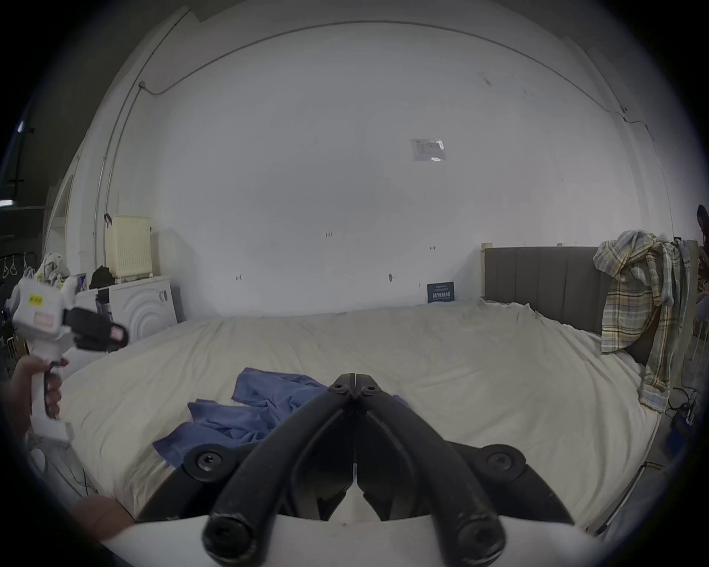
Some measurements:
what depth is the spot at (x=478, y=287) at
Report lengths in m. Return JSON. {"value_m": 1.199}
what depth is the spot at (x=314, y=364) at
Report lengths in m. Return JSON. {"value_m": 0.586}
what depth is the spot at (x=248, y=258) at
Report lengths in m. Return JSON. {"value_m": 1.240}
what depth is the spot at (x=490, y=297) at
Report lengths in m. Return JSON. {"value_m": 1.026}
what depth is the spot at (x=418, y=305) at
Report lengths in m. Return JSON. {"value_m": 1.135}
